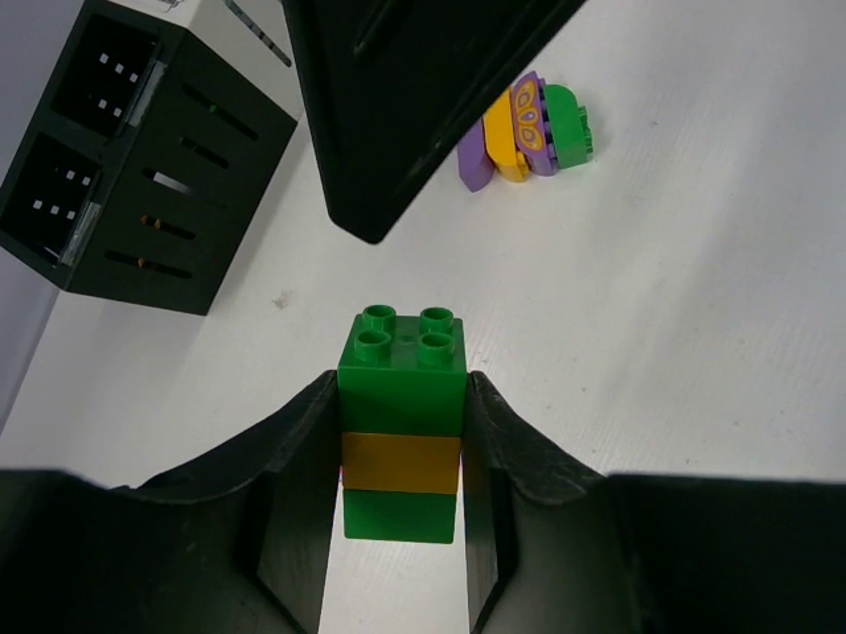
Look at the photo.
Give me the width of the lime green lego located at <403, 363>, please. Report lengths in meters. 0.03
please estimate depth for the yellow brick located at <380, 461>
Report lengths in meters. 0.14
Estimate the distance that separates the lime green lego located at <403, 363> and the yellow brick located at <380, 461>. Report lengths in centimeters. 3
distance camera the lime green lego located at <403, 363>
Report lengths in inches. 5
